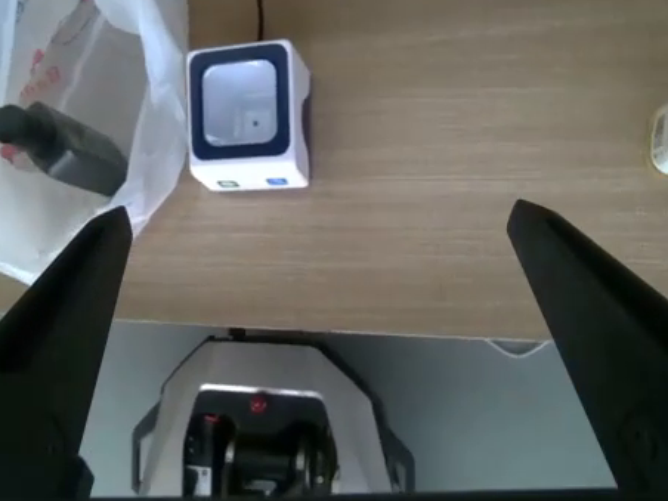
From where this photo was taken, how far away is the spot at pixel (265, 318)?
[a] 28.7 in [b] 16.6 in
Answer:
[b]
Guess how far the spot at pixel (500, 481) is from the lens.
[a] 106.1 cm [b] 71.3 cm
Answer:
[a]
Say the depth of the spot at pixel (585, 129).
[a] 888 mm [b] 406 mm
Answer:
[b]
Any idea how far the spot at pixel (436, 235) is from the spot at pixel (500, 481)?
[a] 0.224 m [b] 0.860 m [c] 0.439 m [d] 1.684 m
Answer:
[b]
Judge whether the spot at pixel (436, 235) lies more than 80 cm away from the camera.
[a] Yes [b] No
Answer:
[b]
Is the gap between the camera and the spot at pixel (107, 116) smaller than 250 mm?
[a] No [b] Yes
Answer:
[a]
